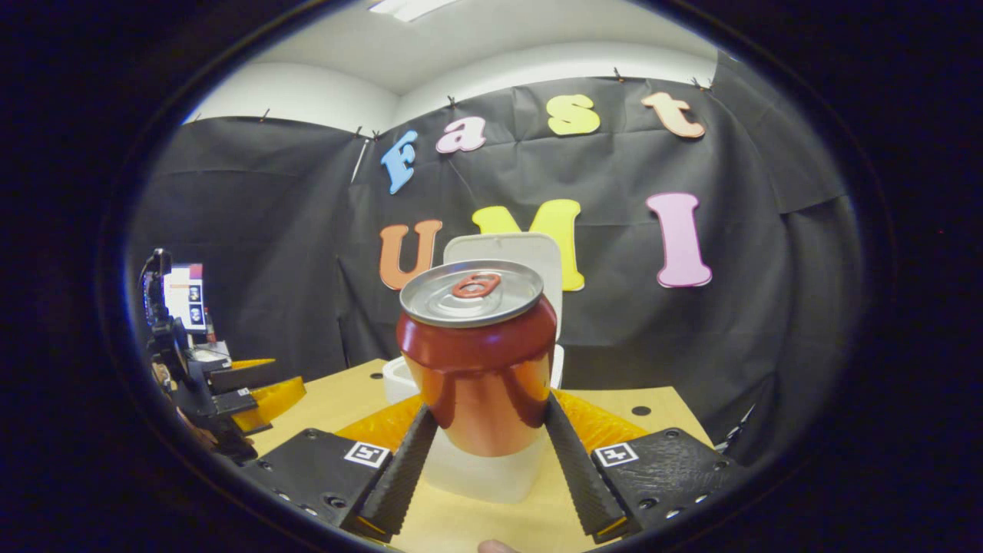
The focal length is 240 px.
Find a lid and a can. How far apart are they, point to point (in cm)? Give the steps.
Lid: at (476, 293), depth ≈ 8.8 cm
Can: at (476, 327), depth ≈ 7.7 cm
Difference across the image ≈ 1.2 cm
Depth difference = 8.8 - 7.7 = 1.1 cm
Straight-line distance = √(difference across the image² + depth difference²) = √(1.2² + 1.1²) = 1.6 cm
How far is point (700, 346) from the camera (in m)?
0.504
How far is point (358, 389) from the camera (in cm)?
64.4
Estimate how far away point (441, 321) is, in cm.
7.5
